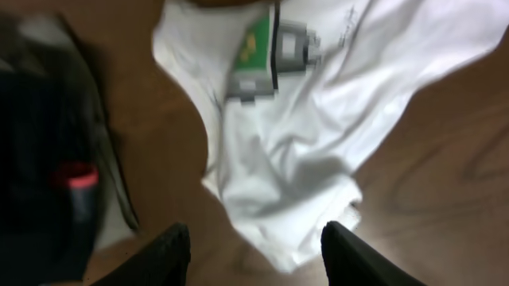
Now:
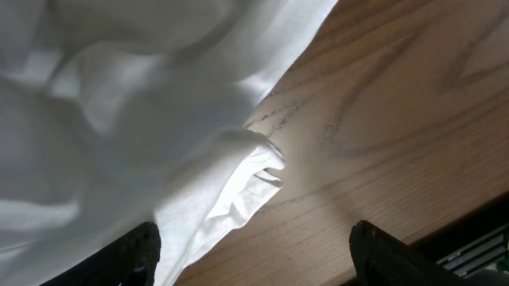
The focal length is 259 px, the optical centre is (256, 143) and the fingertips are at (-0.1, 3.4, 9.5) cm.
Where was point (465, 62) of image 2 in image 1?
[477, 163]
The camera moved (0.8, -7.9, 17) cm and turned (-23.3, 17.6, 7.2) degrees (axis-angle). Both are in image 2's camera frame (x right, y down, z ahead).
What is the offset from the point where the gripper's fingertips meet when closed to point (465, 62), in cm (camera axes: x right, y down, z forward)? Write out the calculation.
In image 1: (477, 163)
Lens distortion: small
With the camera's turn undone = (477, 163) rotated by (23.3, -17.6, -7.2) degrees = (369, 39)
Disparity in x = 369 − 465 = -96 px
Pixels from centre = 369 − 256 = 113 px
Depth = (focal length × move right − pixels from centre × move ahead) ÷ disparity = (259 × 0.8 − 113 × 17) ÷ (-96) = (207.2 − 1921) ÷ (-96) = -1713.8 ÷ (-96) = 17.9 cm
Right of the camera ≈ 14.7 cm
Down from the camera ≈ -5.7 cm
From the fingertips = (right, down, depth) − fingertips = (14.7, -5.7, 17.9) − (-0.1, 3.4, 9.5) = (14.8, -9.1, 8.4) cm
Between the fingers? no
